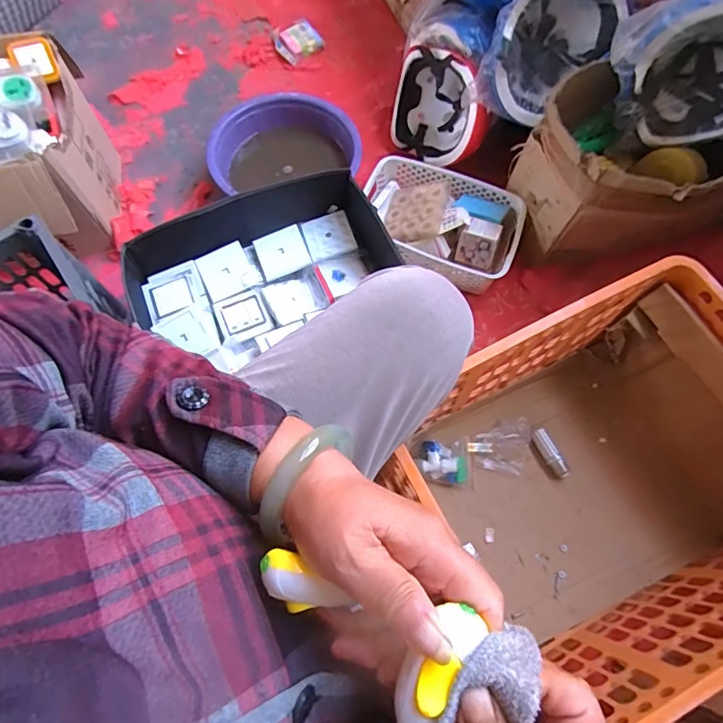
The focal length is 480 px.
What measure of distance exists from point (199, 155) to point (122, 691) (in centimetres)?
110.8

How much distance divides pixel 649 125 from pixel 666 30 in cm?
15.9

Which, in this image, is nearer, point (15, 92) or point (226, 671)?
point (226, 671)

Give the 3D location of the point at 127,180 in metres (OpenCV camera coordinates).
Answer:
(-0.512, -0.396, 1.053)

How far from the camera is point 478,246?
88.2 cm

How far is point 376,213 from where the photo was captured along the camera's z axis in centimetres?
94.6

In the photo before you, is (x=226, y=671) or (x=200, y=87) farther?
(x=200, y=87)

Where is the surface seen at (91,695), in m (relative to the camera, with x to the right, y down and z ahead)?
(-0.089, 0.110, 0.158)

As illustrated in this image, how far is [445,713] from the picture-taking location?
0.198m

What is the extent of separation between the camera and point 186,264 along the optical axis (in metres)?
0.857

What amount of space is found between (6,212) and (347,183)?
567 mm

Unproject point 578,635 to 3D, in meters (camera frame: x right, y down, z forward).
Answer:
(0.317, 0.400, 0.714)

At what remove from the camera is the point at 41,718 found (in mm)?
145

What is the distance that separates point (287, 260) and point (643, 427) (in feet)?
2.251

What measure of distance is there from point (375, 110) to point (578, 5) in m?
0.458

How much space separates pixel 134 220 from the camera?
96.9 centimetres

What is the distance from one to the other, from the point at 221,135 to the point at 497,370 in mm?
706

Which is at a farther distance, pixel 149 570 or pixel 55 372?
pixel 55 372

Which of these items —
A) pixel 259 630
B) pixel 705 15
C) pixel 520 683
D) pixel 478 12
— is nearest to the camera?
pixel 520 683

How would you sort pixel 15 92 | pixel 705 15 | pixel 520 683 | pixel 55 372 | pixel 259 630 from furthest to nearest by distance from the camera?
pixel 15 92, pixel 705 15, pixel 55 372, pixel 259 630, pixel 520 683

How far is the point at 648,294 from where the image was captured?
0.681m

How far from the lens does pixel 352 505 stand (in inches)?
9.07

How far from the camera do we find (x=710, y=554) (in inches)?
28.98
